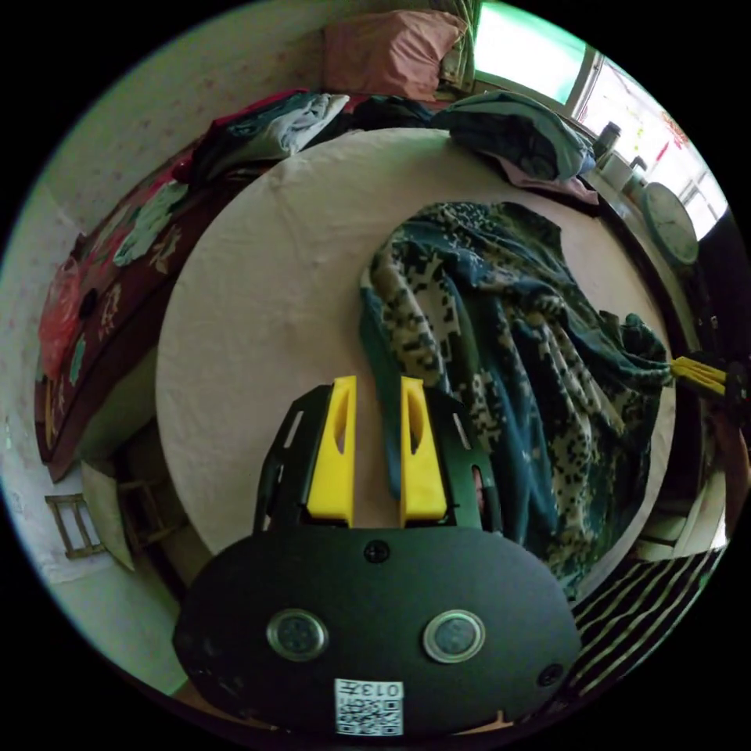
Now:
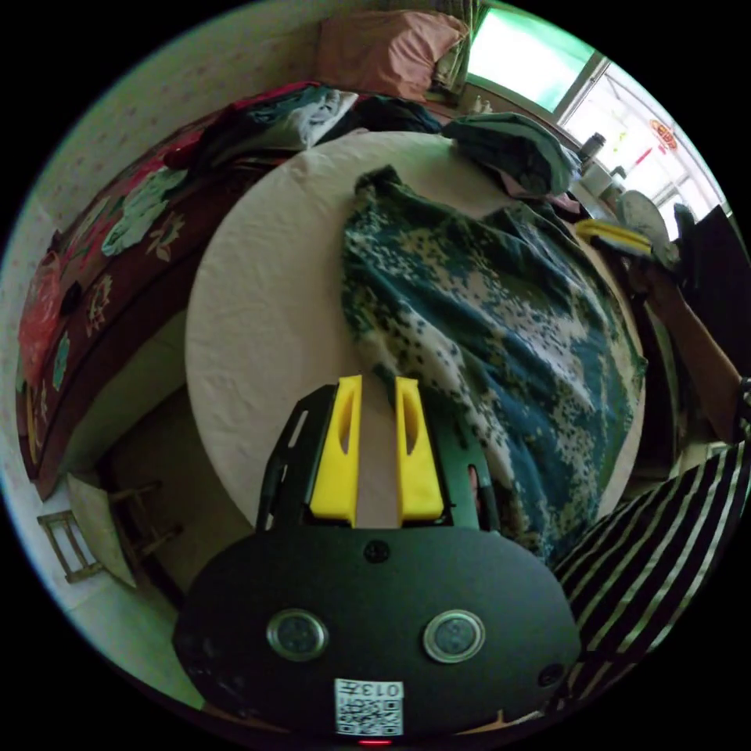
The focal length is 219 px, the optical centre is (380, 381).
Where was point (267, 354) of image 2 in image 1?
[214, 374]
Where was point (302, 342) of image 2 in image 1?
[243, 362]
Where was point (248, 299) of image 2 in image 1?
[207, 316]
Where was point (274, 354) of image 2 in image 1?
[220, 374]
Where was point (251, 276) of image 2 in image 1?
[213, 293]
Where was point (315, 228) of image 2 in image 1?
[277, 238]
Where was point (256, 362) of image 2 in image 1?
[205, 381]
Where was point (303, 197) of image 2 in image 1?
[275, 206]
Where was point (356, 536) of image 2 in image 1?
on the gripper
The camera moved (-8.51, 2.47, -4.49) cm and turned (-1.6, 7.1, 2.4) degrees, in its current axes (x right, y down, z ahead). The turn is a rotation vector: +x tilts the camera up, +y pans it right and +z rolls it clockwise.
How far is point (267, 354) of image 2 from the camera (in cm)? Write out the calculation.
Same point in image 1: (214, 374)
Lens distortion: too large to triangulate
Depth ≈ 22.6 cm
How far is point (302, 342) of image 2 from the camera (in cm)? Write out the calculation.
Same point in image 1: (243, 362)
Lens distortion: too large to triangulate
Depth ≈ 23.3 cm
